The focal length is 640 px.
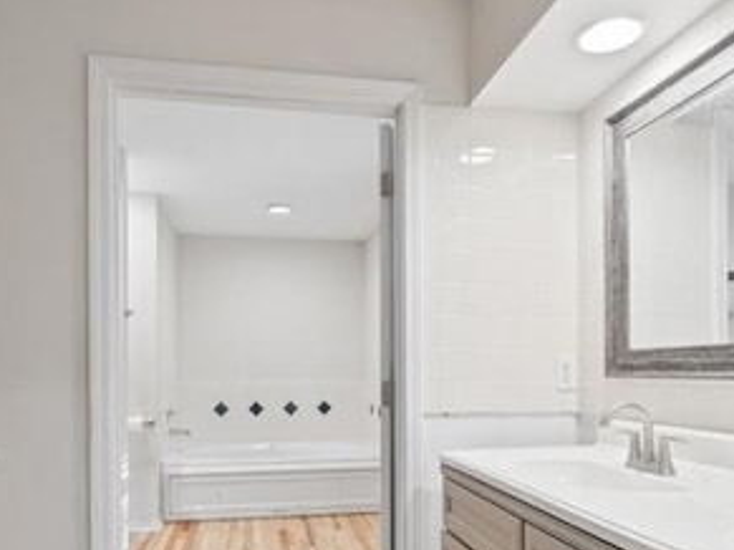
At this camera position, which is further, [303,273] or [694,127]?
[303,273]

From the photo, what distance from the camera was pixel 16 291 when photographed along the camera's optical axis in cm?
190

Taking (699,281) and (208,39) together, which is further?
(208,39)

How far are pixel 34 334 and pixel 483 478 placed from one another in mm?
1370

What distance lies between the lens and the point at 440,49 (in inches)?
91.4

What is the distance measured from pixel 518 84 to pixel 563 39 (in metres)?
0.28

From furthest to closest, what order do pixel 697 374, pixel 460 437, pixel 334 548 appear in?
pixel 334 548, pixel 460 437, pixel 697 374

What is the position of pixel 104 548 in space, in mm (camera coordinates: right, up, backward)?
(-795, -830, -1824)

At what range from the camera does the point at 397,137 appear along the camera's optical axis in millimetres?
2282

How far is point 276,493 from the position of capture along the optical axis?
4692 millimetres

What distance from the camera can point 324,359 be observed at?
19.6 ft

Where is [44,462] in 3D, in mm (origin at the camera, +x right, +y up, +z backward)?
(-970, -568, -1842)

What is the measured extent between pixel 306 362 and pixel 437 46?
159 inches

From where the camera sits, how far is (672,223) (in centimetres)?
190

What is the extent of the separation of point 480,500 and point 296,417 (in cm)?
438

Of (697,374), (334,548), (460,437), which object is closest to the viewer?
(697,374)

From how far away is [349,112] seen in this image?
2.25 meters

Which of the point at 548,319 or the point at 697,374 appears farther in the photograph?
the point at 548,319

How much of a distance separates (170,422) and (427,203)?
12.8ft

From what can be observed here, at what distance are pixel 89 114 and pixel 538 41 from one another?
4.33ft

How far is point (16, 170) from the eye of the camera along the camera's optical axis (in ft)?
6.42

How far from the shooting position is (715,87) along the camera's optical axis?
176 centimetres

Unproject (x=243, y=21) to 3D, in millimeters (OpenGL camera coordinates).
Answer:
(-397, 781, -2186)
